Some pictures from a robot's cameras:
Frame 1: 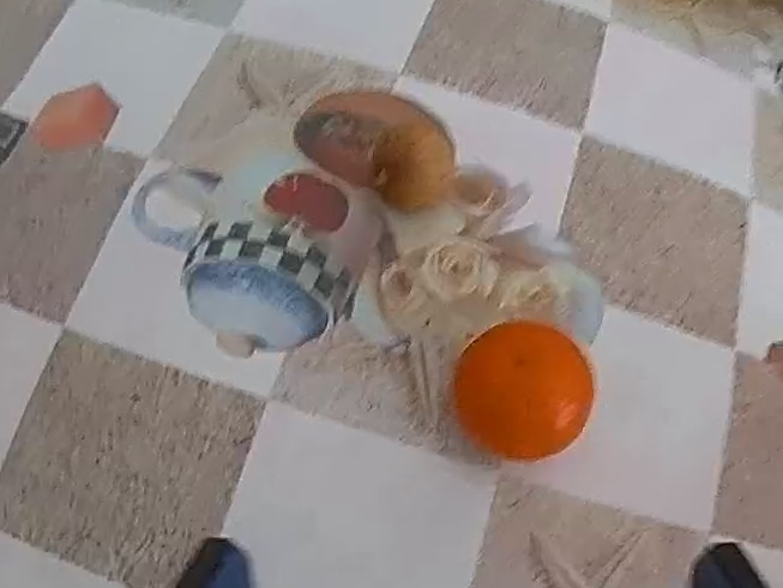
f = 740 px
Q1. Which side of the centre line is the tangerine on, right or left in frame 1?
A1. right

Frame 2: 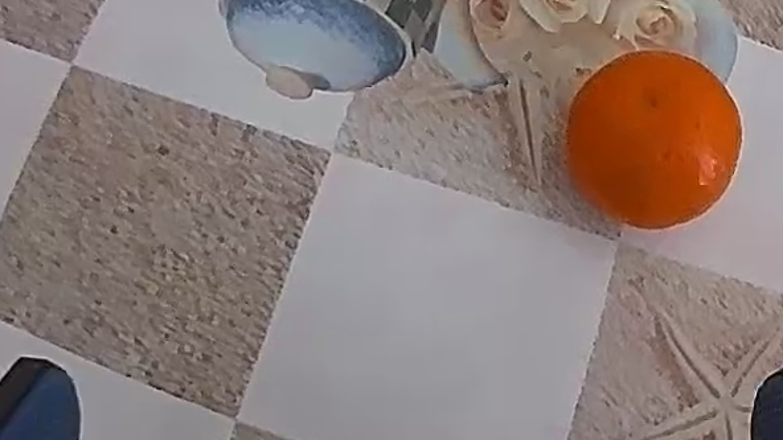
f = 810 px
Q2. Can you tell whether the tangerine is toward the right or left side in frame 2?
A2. right

